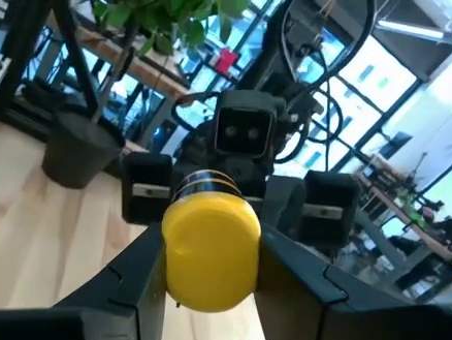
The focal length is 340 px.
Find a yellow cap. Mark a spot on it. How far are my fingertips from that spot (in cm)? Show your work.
Where the fingertips would meet: pixel (215, 241), depth ≈ 10.9 cm
Yellow cap: pixel (210, 227), depth ≈ 9.3 cm
Forward = object depth - fingertip depth = 9.3 - 10.9 = -1.6 cm
Right of the fingertips ≈ -0.3 cm
Down from the fingertips ≈ -0.6 cm
Total distance = sqrt(forward^2 + right^2 + down^2) = sqrt((-1.6)^2 + (-0.3)^2 + (-0.6)^2) = 1.7 cm
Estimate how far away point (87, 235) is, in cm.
48.0
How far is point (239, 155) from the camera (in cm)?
28.6
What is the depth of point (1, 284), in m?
0.348
